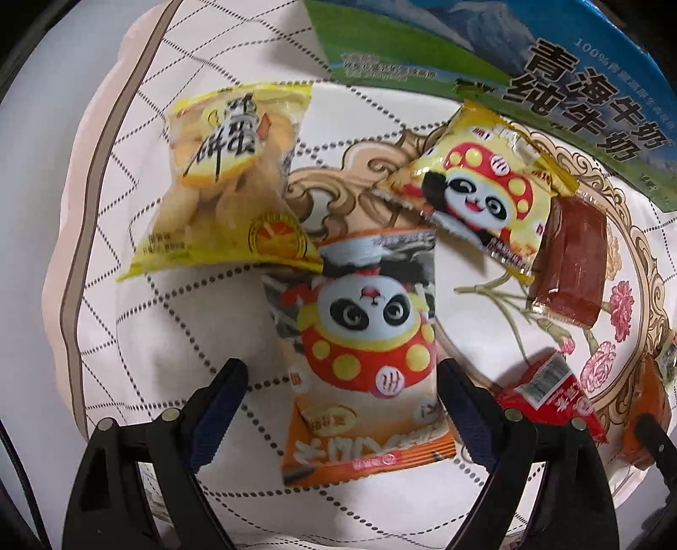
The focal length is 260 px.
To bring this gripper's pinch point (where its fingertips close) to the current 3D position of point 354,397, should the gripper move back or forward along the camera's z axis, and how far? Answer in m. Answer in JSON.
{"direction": "back", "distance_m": 0.030}

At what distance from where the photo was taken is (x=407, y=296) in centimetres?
10.2

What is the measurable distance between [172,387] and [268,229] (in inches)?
4.15

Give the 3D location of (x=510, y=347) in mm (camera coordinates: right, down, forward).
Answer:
(92, 33, 116)

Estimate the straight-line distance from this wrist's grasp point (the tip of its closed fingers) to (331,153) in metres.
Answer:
0.11

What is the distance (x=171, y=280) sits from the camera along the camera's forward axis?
0.12 meters

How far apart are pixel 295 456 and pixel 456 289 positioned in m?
0.11

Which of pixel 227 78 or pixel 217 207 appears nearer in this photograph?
pixel 217 207

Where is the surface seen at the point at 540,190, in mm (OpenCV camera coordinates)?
(102, -49, 96)

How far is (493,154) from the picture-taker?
0.334 feet

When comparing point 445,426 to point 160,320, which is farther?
point 160,320

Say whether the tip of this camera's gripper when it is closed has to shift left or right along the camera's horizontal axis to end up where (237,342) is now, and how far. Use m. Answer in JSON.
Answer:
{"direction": "left", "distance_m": 0.049}

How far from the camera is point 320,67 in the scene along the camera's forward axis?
0.13m

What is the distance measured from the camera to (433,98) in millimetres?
129

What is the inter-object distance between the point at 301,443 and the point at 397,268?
87 millimetres

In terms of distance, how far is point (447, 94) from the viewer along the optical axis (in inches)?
4.78

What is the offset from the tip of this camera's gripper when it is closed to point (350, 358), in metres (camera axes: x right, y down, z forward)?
(0.005, -0.006, -0.030)

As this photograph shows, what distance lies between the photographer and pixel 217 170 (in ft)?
0.32

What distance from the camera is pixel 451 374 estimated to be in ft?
0.31

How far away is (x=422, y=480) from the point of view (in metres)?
0.10

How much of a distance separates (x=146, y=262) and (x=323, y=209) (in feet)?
0.30

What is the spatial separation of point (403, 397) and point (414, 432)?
0.71 inches

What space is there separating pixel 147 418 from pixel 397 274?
0.17 metres

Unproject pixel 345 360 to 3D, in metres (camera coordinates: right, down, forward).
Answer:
(0.003, 0.029, 0.101)

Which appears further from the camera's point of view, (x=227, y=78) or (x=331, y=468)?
(x=227, y=78)
